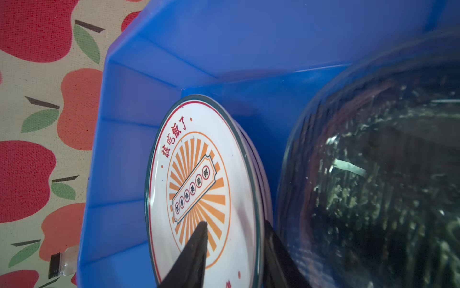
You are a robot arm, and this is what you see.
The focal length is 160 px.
### Sighting down the gripper, is the glossy sunburst plate at (206, 183) within 10 mm of that line? Reply YES or NO.
NO

### In this picture, the blue plastic bin at (192, 46) is left of the gripper or right?
Left

### Does pointing the jaws straight at the blue plastic bin at (192, 46) require an upward or a downward shift in the gripper camera image?
Up

### Report the distance the blue plastic bin at (192, 46) lies ahead of the fingertips along the gripper's heading. No need to be exact.
74 mm

